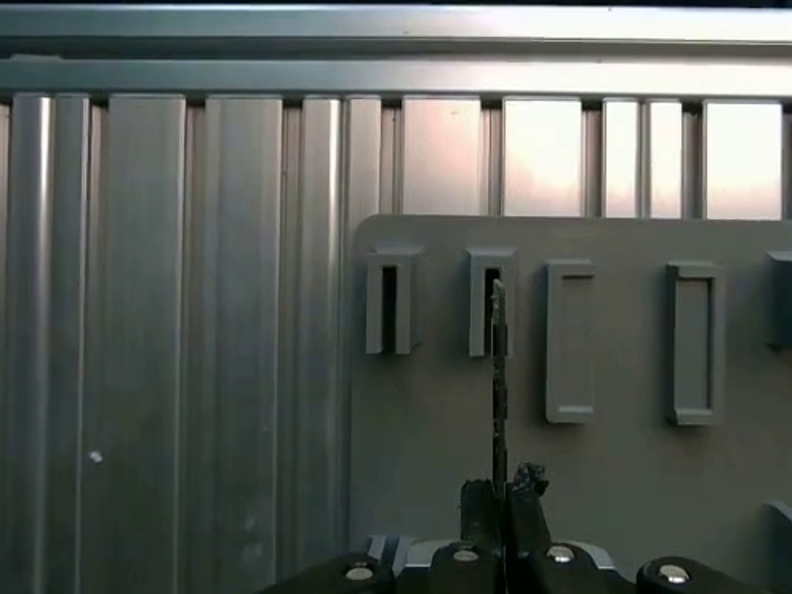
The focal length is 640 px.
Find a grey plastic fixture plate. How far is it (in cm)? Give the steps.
Pixel: (687, 434)
Edge pixels: (629, 569), (652, 220)
Size in pixels = √((652 − 629)² + (569 − 220)²) = 350 px
Real size ≈ 13.3 cm
Depth = focal length × real size ÷ size in pixels = 640 × 13.3 ÷ 350 = 24.3 cm
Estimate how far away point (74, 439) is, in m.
0.251
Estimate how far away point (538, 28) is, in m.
0.247
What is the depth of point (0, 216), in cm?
25.2
